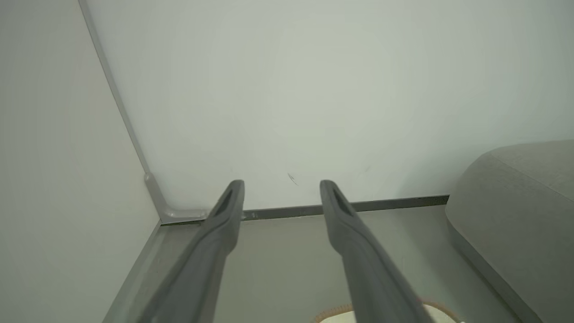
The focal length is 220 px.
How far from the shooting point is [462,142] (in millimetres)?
760

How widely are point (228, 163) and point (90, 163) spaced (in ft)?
1.26

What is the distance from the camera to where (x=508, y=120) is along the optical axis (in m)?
0.72

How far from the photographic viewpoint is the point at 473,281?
61.5cm

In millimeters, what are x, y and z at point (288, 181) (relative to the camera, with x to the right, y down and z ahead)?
(4, 41, 836)

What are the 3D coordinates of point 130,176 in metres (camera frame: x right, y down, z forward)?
(-0.512, 0.018, 0.697)

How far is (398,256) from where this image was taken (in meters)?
0.71

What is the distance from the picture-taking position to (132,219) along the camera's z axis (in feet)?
2.25

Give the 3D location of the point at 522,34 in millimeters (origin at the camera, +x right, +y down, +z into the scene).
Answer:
(685, -396, 585)

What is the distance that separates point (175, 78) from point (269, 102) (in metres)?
0.29

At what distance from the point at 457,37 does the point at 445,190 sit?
56.1 centimetres

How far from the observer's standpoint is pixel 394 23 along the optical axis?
58.1cm

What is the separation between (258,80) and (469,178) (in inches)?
26.46

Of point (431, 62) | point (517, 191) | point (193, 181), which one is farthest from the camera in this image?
point (193, 181)

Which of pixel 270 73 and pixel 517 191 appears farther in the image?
pixel 270 73

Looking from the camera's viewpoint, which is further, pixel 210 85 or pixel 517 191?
pixel 210 85

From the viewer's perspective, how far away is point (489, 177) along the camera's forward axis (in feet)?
1.76

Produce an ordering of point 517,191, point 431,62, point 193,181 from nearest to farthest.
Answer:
point 517,191, point 431,62, point 193,181

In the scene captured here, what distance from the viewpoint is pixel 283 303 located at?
1.987 ft

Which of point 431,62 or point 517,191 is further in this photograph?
point 431,62

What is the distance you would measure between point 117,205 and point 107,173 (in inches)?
3.90

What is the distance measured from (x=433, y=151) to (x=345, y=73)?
438mm

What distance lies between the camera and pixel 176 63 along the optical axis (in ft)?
2.07
